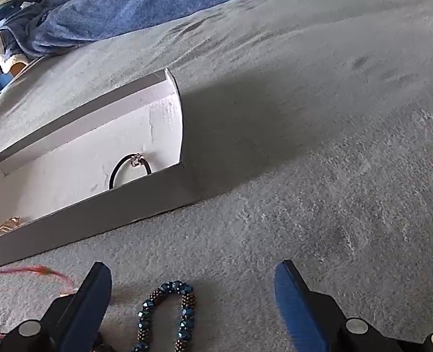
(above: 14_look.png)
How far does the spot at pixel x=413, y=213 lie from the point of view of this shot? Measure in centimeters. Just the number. 15.5
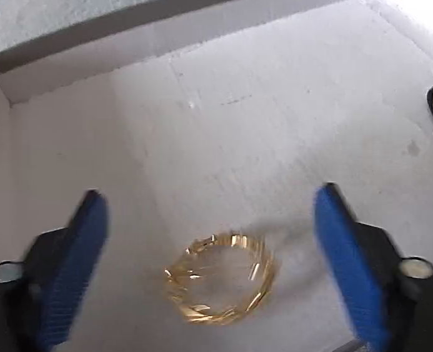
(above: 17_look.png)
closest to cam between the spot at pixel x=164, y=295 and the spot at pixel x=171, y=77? spot at pixel x=164, y=295
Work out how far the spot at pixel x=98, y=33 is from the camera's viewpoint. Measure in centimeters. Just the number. 19.3
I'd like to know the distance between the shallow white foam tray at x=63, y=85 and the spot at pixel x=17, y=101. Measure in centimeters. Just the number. 3.0
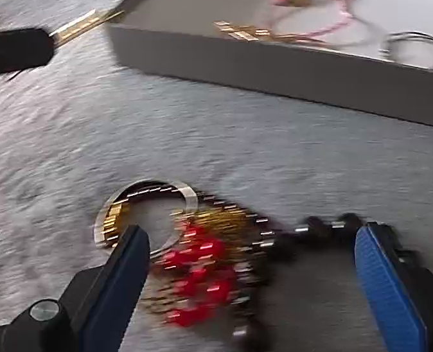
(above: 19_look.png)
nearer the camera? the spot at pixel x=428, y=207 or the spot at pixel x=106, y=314 spot at pixel x=106, y=314
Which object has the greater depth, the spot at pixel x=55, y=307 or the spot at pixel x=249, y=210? spot at pixel x=249, y=210
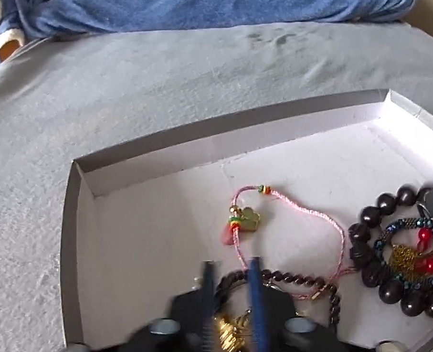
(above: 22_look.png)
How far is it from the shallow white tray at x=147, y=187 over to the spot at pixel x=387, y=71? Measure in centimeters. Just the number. 42.8
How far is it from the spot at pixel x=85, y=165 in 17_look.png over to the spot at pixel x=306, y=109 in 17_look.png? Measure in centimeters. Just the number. 11.2
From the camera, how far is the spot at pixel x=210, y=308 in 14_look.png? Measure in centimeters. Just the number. 15.5
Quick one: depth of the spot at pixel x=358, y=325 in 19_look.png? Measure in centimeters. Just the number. 13.6
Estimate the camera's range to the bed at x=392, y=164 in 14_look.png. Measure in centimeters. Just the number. 18.7
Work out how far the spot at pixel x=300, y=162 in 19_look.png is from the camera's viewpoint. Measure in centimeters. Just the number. 19.0
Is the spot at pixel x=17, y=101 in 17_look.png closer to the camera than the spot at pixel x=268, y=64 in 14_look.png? yes
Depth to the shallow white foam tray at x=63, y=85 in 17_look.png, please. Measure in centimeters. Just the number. 20.7
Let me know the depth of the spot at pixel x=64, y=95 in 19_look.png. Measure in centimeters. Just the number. 25.4
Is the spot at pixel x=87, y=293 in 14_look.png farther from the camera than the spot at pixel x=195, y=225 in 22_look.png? no
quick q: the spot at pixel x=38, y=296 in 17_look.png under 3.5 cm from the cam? no
